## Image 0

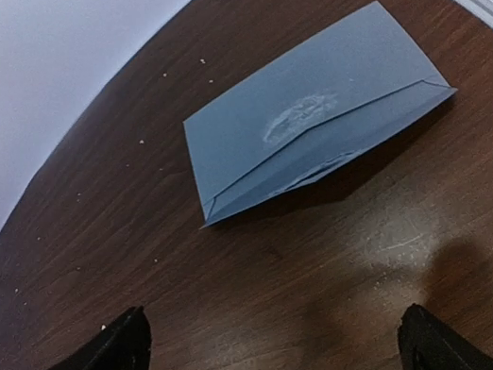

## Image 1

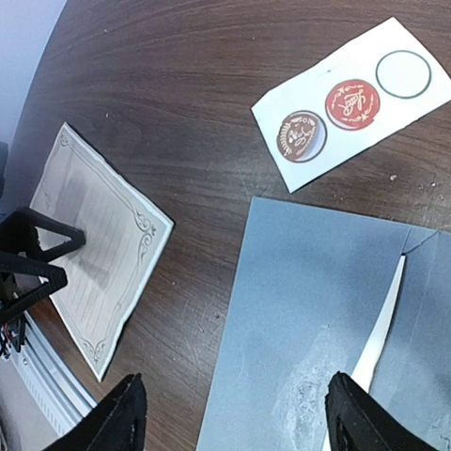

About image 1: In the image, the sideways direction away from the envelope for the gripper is left.
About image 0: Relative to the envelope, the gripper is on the left.
